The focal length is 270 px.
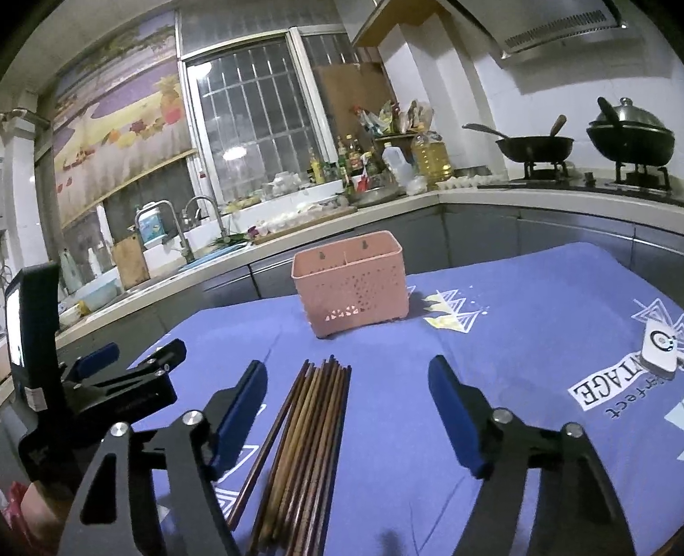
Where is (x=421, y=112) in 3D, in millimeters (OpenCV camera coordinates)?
(411, -881, 1208)

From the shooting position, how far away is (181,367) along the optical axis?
42.8 cm

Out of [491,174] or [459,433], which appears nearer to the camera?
[459,433]

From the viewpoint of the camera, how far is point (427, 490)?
0.512 feet

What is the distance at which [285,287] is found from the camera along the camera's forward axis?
908 mm

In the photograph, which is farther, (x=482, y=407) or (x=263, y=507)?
(x=263, y=507)

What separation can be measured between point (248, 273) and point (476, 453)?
0.883 m

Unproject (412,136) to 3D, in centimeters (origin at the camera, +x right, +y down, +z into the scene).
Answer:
(36.3, -75.0, 126.9)

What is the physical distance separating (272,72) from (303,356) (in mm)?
1817

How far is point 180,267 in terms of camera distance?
112.7cm

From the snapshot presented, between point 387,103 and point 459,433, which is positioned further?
point 387,103

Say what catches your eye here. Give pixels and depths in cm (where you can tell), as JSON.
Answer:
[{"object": "chopsticks", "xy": [305, 443], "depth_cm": 23.0}, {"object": "pink basket", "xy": [350, 283], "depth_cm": 38.9}, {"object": "small white gadget", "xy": [660, 349]}]

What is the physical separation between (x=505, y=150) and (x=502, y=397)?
896 millimetres

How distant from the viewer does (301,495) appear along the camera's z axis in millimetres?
173

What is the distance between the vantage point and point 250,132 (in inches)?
56.38

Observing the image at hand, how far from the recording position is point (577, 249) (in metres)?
0.430

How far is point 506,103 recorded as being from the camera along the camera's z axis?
37.09 inches

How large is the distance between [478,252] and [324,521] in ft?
3.068
